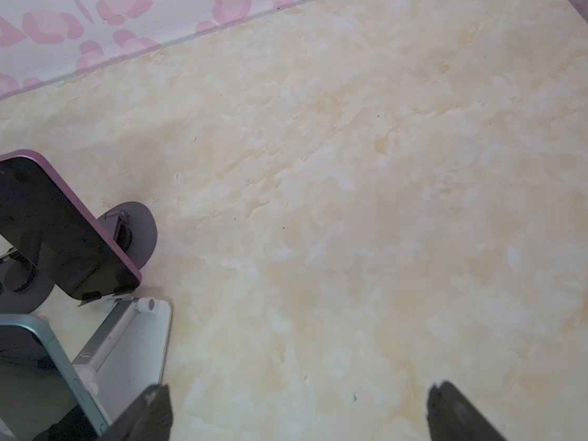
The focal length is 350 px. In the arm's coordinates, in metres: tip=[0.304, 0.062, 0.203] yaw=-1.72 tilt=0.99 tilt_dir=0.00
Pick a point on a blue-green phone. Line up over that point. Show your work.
Blue-green phone: pixel (23, 372)
Going straight down, the gripper lands at: (351, 409)
Offset right in the image: about -0.179 m
Offset up in the image: about 0.019 m
Image right, in the arm's axes = (cos(yaw), sin(yaw)) = (cos(-1.72), sin(-1.72)) = (-0.149, -0.989)
Image up, in the arm's axes = (-sin(yaw), cos(yaw)) = (0.989, -0.149)
Move = offset right * image right + offset up * image up = -0.179 * (-0.149, -0.989) + 0.019 * (0.989, -0.149) = (0.045, 0.174) m
New position = tip + move = (0.304, 0.062) + (0.045, 0.174) = (0.349, 0.236) m
Length of the move = sqrt(0.045^2 + 0.174^2) = 0.180 m
Lined up to begin with (within 0.02 m)? 0.180 >= 0.02, so no
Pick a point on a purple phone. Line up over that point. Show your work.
Purple phone: pixel (45, 223)
Going straight down, the gripper lands at: (351, 409)
Offset right in the image: about -0.215 m
Offset up in the image: about 0.118 m
Image right, in the arm's axes = (cos(yaw), sin(yaw)) = (cos(-1.72), sin(-1.72)) = (-0.149, -0.989)
Image up, in the arm's axes = (-sin(yaw), cos(yaw)) = (0.989, -0.149)
Move = offset right * image right + offset up * image up = -0.215 * (-0.149, -0.989) + 0.118 * (0.989, -0.149) = (0.149, 0.195) m
New position = tip + move = (0.304, 0.062) + (0.149, 0.195) = (0.453, 0.257) m
Length of the move = sqrt(0.149^2 + 0.195^2) = 0.245 m
Lined up to begin with (within 0.02 m)? 0.245 >= 0.02, so no
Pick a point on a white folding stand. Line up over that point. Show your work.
White folding stand: pixel (136, 349)
Going straight down, the gripper lands at: (351, 409)
Offset right in the image: about -0.184 m
Offset up in the image: about 0.045 m
Image right, in the arm's axes = (cos(yaw), sin(yaw)) = (cos(-1.72), sin(-1.72)) = (-0.149, -0.989)
Image up, in the arm's axes = (-sin(yaw), cos(yaw)) = (0.989, -0.149)
Move = offset right * image right + offset up * image up = -0.184 * (-0.149, -0.989) + 0.045 * (0.989, -0.149) = (0.072, 0.175) m
New position = tip + move = (0.304, 0.062) + (0.072, 0.175) = (0.376, 0.237) m
Length of the move = sqrt(0.072^2 + 0.175^2) = 0.189 m
Lined up to begin with (within 0.02 m)? 0.189 >= 0.02, so no
